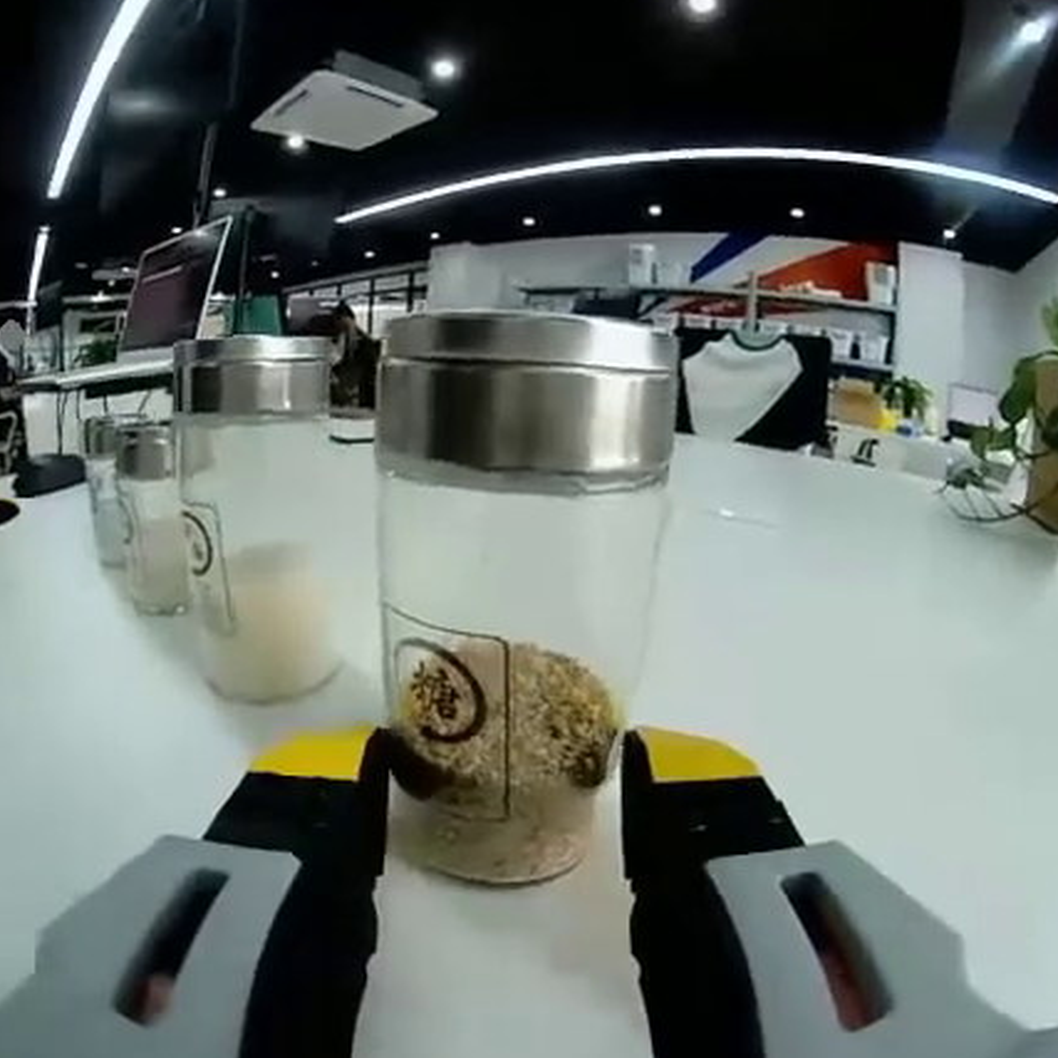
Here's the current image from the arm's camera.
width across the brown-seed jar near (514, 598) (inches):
1.9
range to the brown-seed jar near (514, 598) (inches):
3.3
